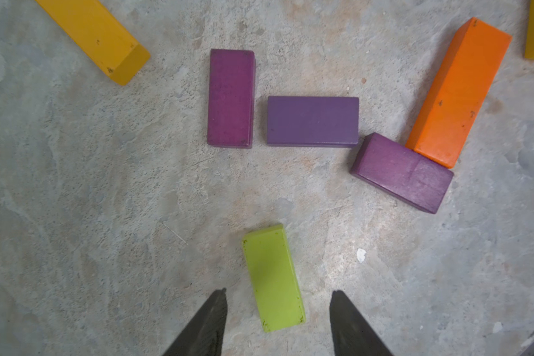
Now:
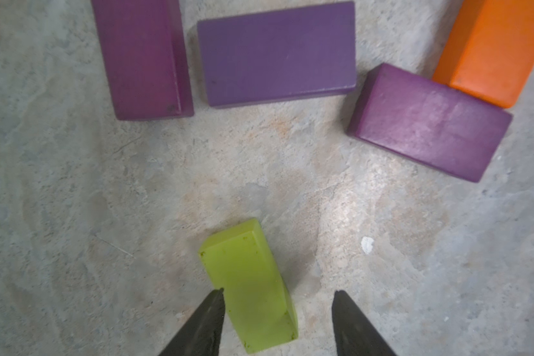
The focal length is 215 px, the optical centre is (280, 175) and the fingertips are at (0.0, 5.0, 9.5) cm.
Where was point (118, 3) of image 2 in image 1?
[224, 81]
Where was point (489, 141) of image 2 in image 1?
[441, 188]
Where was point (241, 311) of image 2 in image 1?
[264, 296]
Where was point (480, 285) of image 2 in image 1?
[445, 300]
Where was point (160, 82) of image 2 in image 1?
[239, 125]
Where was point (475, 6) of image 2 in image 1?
[427, 108]
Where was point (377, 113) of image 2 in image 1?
[370, 161]
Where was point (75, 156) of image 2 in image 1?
[165, 164]
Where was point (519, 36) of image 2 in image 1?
[452, 128]
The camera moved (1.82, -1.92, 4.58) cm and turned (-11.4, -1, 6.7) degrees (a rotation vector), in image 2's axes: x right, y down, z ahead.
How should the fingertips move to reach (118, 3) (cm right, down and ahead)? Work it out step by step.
Same point in image 1: (224, 81)
Lens distortion: small
Corrected for the turn = (224, 81) rotated by (11.4, 1, -6.7) degrees = (207, 33)
Disparity in x = 207 - 118 = 89 px
Pixels from centre = 207 - 280 = -73 px
Depth = (focal length · move right - pixels from centre · move ahead) / disparity = (215 · 1.82 - (-73) · 4.58) / 89 = (391.3 - (-334.34)) / 89 = 725.64 / 89 = 8.2 cm
Right of the camera ≈ -6.1 cm
Down from the camera ≈ -6.1 cm
From the fingertips = (right, down, depth) - fingertips = (-6.1, -6.1, 8.2) - (0.0, 5.0, 9.5) = (-6.1, -11.1, -1.3) cm
Between the fingers? no
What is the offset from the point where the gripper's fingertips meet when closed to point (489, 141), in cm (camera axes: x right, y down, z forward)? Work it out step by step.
Same point in image 1: (441, 188)
Lens distortion: small
Corrected for the turn = (441, 188) rotated by (11.4, 1, -6.7) degrees = (448, 125)
Disparity in x = 448 - 489 = -41 px
Pixels from centre = 448 - 280 = 168 px
Depth = (focal length · move right - pixels from centre · move ahead) / disparity = (215 · 1.82 - 168 · 4.58) / (-41) = (391.3 - 769.44) / (-41) = -378.14 / (-41) = 9.2 cm
Right of the camera = (x - centre x) · depth / focal length = (489 - 280) · 9.2 / 215 = 8.9 cm
Down from the camera = (y - centre y) · depth / focal length = (141 - 175) · 9.2 / 215 = -1.5 cm
From the fingertips = (right, down, depth) - fingertips = (8.9, -1.5, 9.2) - (0.0, 5.0, 9.5) = (8.9, -6.5, -0.3) cm
Between the fingers? no
